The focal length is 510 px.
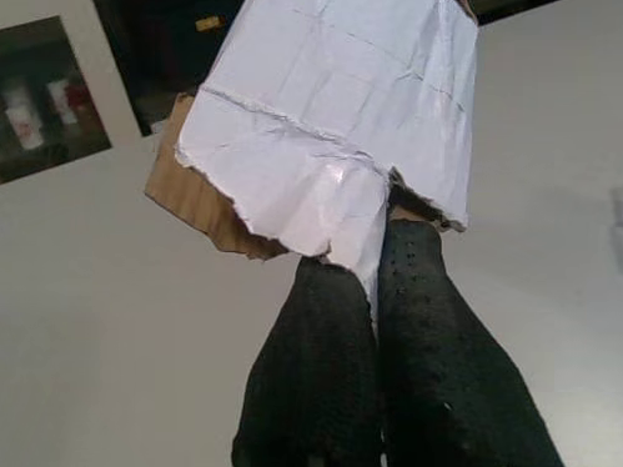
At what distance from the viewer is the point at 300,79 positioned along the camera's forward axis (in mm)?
107

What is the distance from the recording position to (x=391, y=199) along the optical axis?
0.10 metres

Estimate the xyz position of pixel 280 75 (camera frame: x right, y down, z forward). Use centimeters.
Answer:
(-0.7, -3.4, 10.6)

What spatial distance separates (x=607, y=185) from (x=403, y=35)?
0.32 metres

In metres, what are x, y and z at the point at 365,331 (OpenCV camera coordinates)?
(0.007, 0.013, 0.069)

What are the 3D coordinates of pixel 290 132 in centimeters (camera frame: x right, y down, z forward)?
(-0.4, -2.0, 10.0)

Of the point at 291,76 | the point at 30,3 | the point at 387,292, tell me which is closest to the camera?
the point at 387,292

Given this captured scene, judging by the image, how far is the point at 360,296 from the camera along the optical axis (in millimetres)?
76

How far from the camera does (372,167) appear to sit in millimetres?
100

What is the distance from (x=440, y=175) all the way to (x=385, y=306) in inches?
1.53

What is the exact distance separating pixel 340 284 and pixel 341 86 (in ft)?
0.16

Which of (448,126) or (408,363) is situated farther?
(448,126)

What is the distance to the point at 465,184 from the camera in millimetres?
110

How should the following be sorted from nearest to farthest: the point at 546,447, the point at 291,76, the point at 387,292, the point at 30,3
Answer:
the point at 546,447 → the point at 387,292 → the point at 291,76 → the point at 30,3

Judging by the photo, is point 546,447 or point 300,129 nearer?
point 546,447

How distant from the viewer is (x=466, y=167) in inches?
4.46

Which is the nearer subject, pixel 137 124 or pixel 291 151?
pixel 291 151

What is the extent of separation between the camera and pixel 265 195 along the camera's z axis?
0.304ft

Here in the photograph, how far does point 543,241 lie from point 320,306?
0.980 feet

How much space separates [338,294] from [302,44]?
0.06 m

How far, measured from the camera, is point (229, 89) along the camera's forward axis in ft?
0.34

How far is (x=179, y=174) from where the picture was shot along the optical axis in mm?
99
